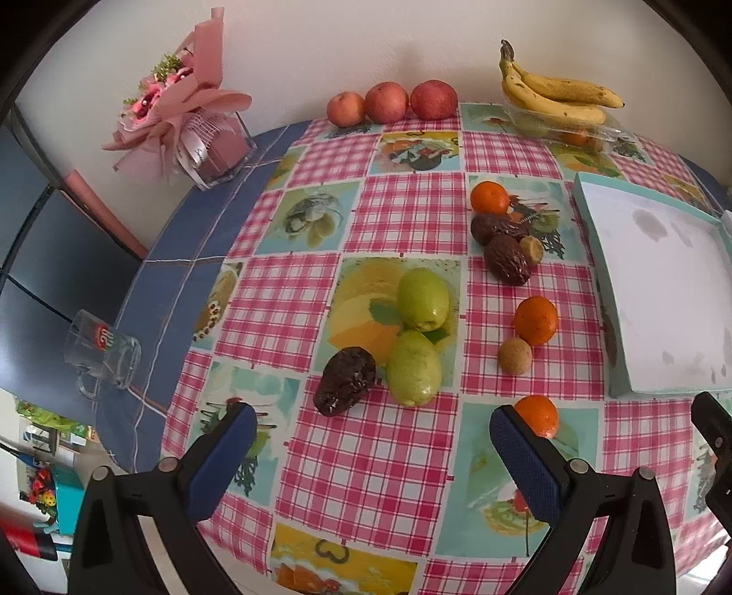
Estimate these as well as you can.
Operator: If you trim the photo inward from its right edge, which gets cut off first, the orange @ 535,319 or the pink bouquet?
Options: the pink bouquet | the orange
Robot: the orange
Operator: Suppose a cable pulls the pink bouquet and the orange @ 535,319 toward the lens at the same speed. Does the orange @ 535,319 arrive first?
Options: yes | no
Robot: yes
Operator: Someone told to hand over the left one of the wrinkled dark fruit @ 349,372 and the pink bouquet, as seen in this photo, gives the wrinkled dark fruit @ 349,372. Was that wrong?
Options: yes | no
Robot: yes
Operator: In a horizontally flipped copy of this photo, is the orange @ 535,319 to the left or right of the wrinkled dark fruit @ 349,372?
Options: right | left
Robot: left
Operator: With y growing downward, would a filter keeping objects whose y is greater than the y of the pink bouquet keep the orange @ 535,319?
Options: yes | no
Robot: yes
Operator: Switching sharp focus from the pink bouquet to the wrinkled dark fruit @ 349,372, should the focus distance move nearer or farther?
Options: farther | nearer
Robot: nearer
